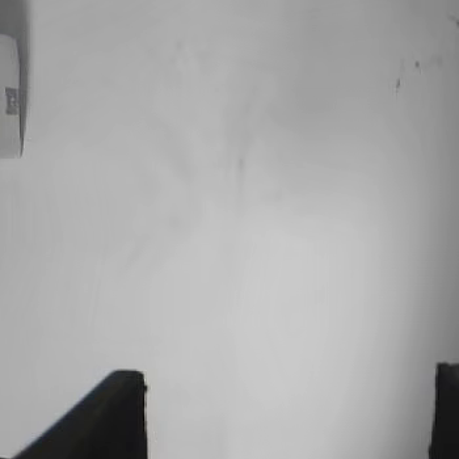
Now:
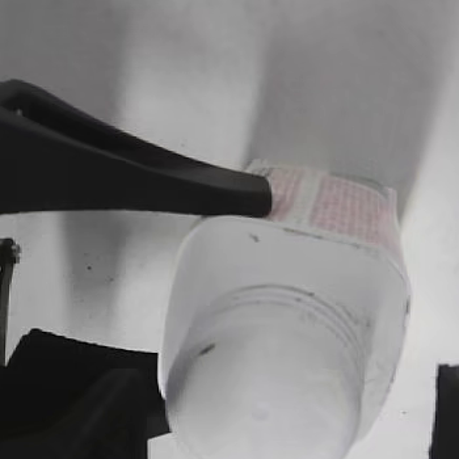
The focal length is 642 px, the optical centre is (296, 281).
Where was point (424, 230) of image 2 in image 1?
[51, 74]
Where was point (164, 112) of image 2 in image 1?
out of view
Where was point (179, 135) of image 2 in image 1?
out of view
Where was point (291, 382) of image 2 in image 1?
out of view
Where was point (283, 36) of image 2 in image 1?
out of view
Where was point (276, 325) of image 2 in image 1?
out of view
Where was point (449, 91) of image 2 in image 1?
out of view
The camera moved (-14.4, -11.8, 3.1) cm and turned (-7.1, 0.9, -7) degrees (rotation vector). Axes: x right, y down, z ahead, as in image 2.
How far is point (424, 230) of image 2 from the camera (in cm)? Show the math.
Match in image 1: (51, 74)
Lens distortion: small
With the camera's turn undone = (51, 74) rotated by (7.1, -0.9, 7) degrees = (60, -51)
Parallax in x = 60 − 424 = -364 px
Pixels from centre = 60 − 296 = -236 px
Depth = (focal length × move right − pixels from centre × move ahead) / parallax = (642 × (-14.4) − (-236) × 3.1) / (-364) = (-9244.8 − (-731.6)) / (-364) = -8513.2 / (-364) = 23.4 cm
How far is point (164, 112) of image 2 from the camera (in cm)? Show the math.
Match in image 1: out of view, so can't triangulate
Depth by eye ≈ 23.1 cm
